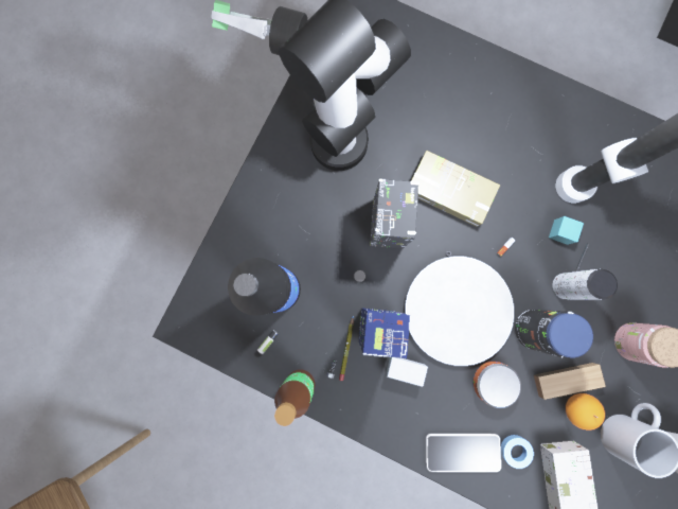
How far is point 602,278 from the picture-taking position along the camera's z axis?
2.453 ft

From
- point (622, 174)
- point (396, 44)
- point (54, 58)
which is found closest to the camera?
point (622, 174)

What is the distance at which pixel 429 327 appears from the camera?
2.849ft

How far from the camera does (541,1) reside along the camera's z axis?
169.2cm

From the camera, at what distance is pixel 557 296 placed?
2.867 feet

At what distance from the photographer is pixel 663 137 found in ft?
1.919

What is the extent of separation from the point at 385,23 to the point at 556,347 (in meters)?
0.646

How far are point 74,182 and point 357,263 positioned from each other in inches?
51.92

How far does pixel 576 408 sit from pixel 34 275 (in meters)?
1.785

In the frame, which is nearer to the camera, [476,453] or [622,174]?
[622,174]

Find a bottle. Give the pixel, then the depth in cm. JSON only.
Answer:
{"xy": [263, 287], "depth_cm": 60.7}

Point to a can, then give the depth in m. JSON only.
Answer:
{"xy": [585, 284], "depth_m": 0.756}

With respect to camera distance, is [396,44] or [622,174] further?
[396,44]

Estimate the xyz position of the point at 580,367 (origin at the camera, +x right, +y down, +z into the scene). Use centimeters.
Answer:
(47.6, 22.3, 84.9)

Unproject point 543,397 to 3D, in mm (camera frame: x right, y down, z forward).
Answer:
(399, 277, 835)

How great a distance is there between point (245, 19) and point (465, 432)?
2.910ft

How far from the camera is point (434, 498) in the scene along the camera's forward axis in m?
1.507

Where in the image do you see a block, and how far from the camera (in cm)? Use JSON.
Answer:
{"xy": [569, 381], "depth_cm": 83.8}

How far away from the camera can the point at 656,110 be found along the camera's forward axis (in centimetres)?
164.2

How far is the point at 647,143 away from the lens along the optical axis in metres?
0.622
